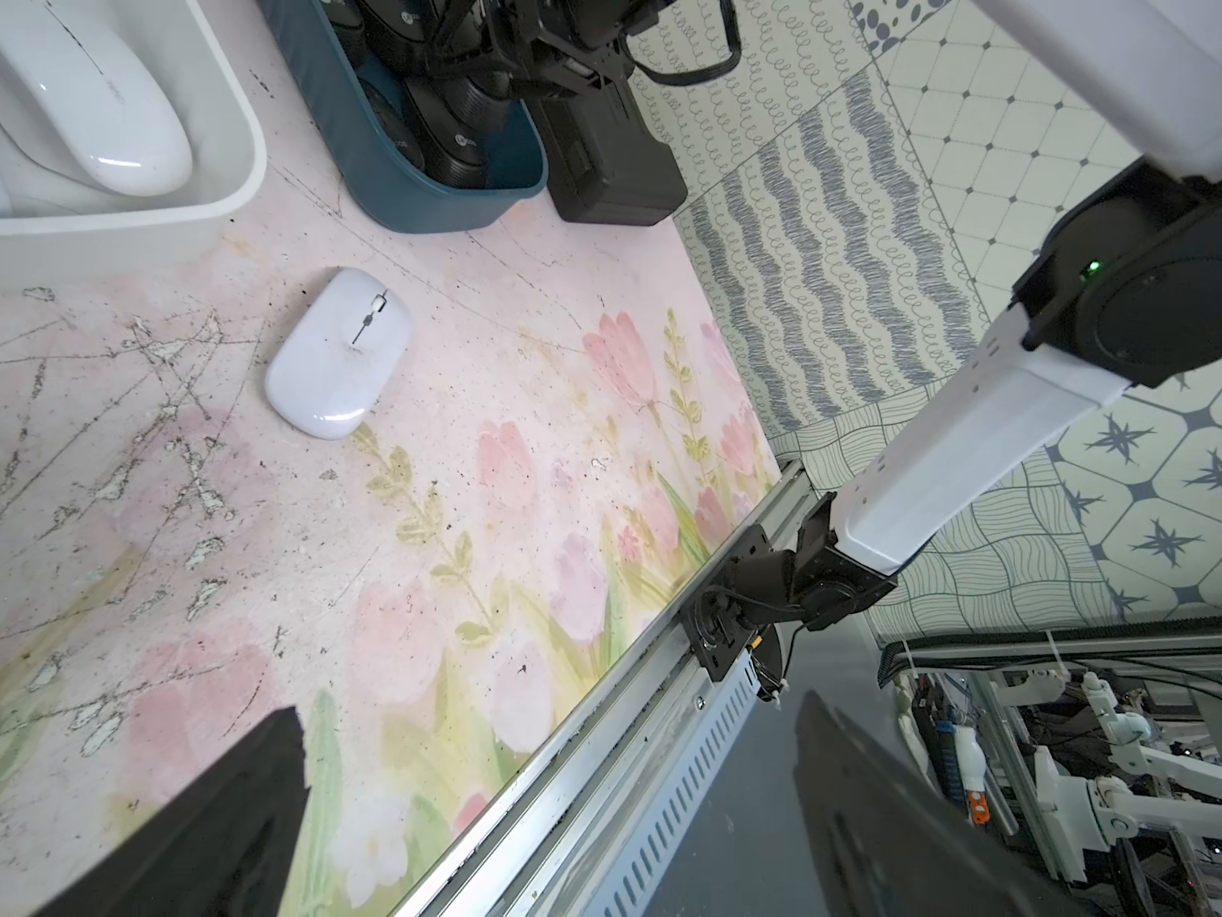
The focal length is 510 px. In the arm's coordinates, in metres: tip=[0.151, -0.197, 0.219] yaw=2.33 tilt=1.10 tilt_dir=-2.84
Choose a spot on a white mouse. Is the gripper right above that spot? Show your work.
White mouse: at (331, 367)
Going straight down, the gripper lands at: (255, 728)
Offset right in the image: about -0.007 m (measured parallel to the ground, though from here the point appears right of the landing spot)
Offset up in the image: about 0.169 m
Image right, in the arm's axes = (cos(yaw), sin(yaw)) = (cos(2.33), sin(2.33)) = (-0.688, 0.725)
Image up, in the arm's axes = (-sin(yaw), cos(yaw)) = (-0.725, -0.688)
Move = offset right * image right + offset up * image up = -0.007 * (-0.688, 0.725) + 0.169 * (-0.725, -0.688) = (-0.118, -0.121) m
New position = tip + move = (0.151, -0.197) + (-0.118, -0.121) = (0.033, -0.318) m
Distance to move = sqrt((-0.118)^2 + (-0.121)^2) = 0.169 m
Lined up (within 0.02 m)? 0.169 >= 0.02, so no
